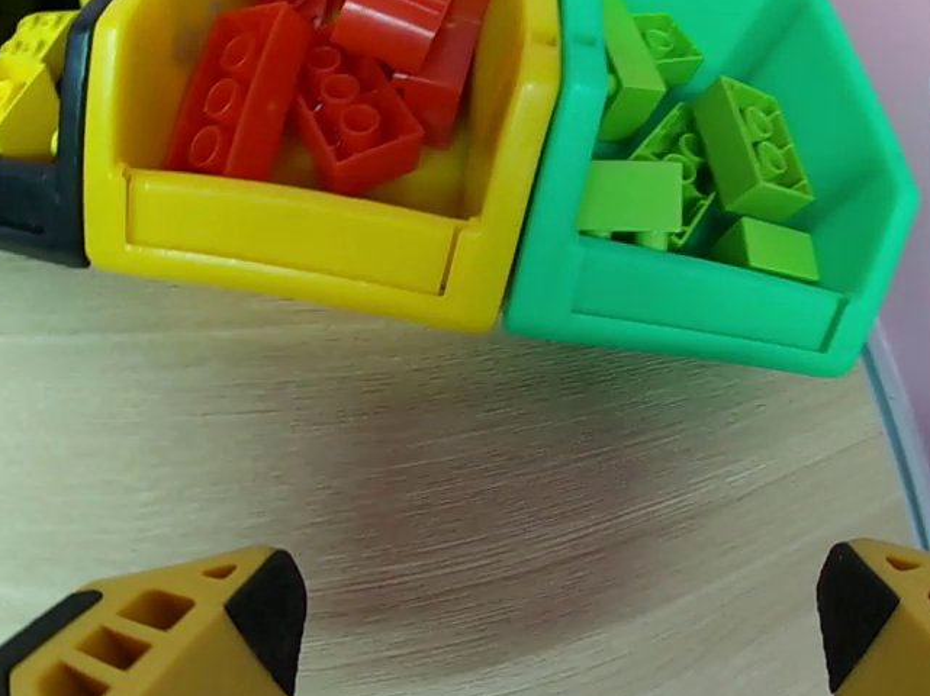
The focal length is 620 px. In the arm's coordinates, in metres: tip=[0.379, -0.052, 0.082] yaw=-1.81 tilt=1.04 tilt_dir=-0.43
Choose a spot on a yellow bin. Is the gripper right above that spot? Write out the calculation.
Yellow bin: at (287, 231)
Going straight down, the gripper lands at: (481, 601)
Offset right in the image ≈ -0.060 m
Offset up in the image ≈ 0.081 m
Image right, in the arm's axes = (cos(yaw), sin(yaw)) = (cos(-1.81), sin(-1.81)) = (-0.237, -0.972)
Image up, in the arm's axes = (-sin(yaw), cos(yaw)) = (0.972, -0.237)
Move = offset right × image right + offset up × image up = -0.060 × (-0.237, -0.972) + 0.081 × (0.972, -0.237) = (0.093, 0.039) m
New position = tip + move = (0.379, -0.052) + (0.093, 0.039) = (0.472, -0.013) m
Distance to move = √(0.093² + 0.039²) = 0.101 m
Lined up (within 0.02 m)? 0.101 ≥ 0.02, so no
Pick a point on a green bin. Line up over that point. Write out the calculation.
Green bin: at (692, 305)
Going straight down, the gripper lands at: (481, 601)
Offset right in the image ≈ 0.049 m
Offset up in the image ≈ 0.078 m
Image right, in the arm's axes = (cos(yaw), sin(yaw)) = (cos(-1.81), sin(-1.81)) = (-0.237, -0.972)
Image up, in the arm's axes = (-sin(yaw), cos(yaw)) = (0.972, -0.237)
Move = offset right × image right + offset up × image up = 0.049 × (-0.237, -0.972) + 0.078 × (0.972, -0.237) = (0.064, -0.066) m
New position = tip + move = (0.379, -0.052) + (0.064, -0.066) = (0.443, -0.118) m
Distance to move = √(0.064² + (-0.066)²) = 0.092 m
Lined up to begin with (within 0.02 m)? 0.092 ≥ 0.02, so no
